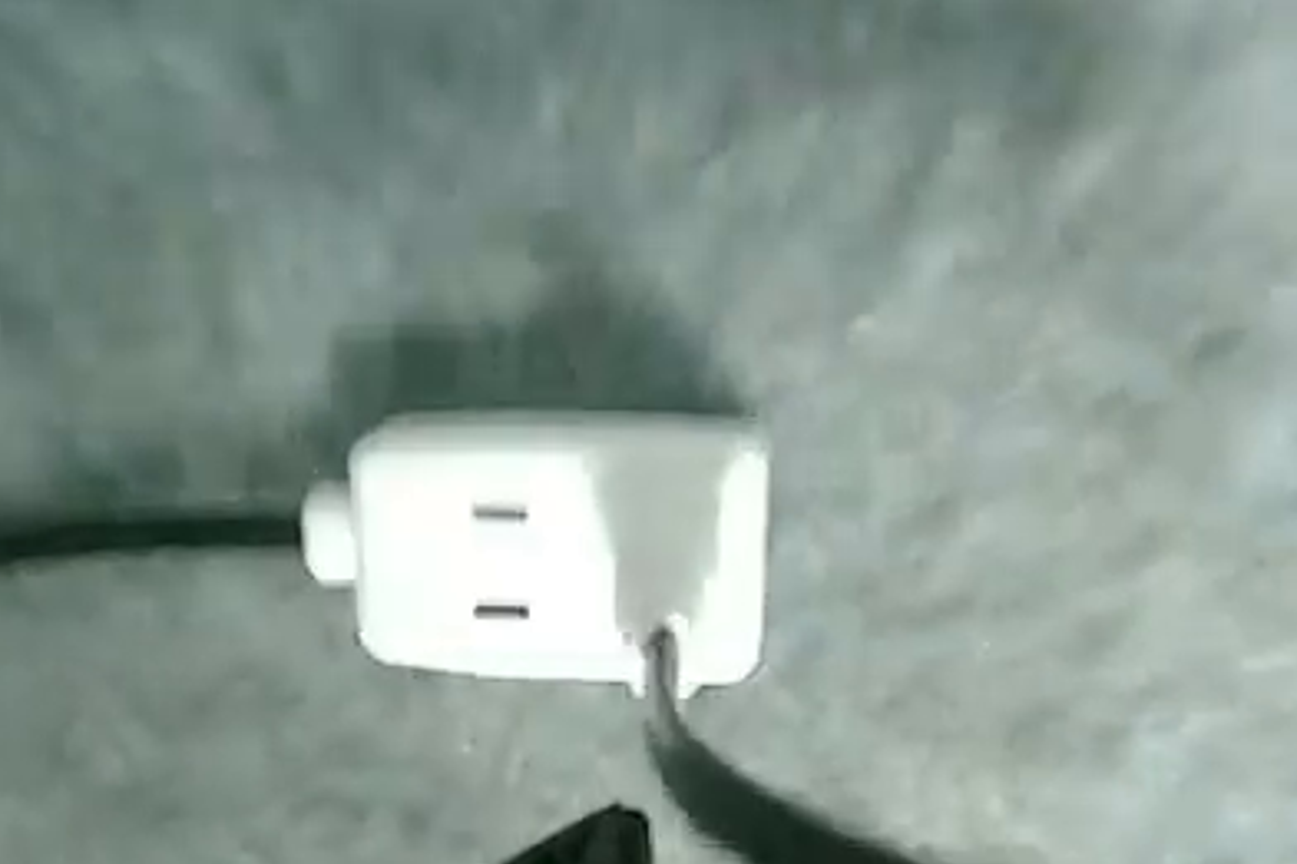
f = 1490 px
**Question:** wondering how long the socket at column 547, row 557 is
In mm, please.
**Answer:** Looks like 56 mm.

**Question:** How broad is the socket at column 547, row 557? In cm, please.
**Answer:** roughly 3.1 cm

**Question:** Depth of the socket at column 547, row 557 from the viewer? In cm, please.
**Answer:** Around 17.1 cm.

